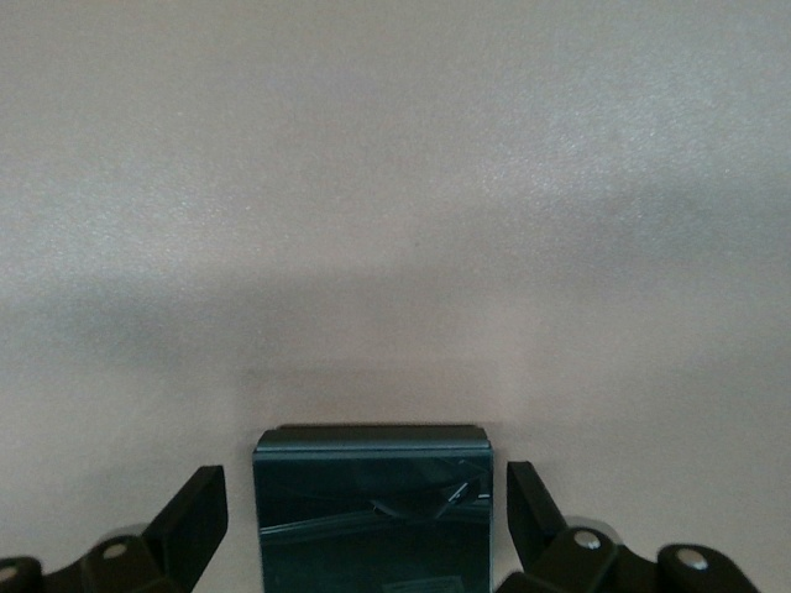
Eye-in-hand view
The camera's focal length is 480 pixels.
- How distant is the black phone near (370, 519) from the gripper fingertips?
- 2 centimetres
